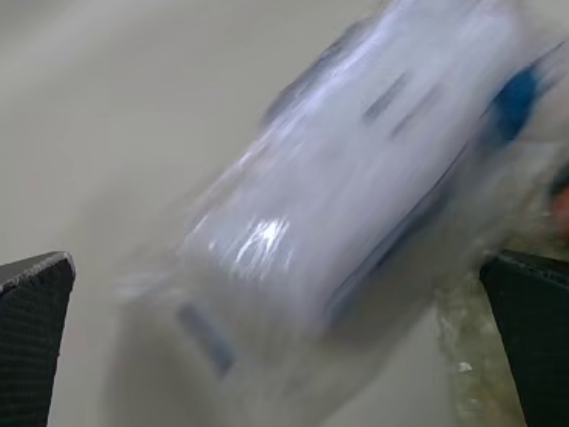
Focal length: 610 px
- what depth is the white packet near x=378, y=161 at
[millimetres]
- 93 millimetres.
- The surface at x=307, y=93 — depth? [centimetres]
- 10.3 centimetres.
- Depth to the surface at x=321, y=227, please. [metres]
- 0.089 metres.
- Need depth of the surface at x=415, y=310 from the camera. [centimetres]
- 10.2 centimetres.
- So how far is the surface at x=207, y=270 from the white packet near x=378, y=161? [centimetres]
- 3.1 centimetres.
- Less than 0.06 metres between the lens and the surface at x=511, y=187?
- Nope.
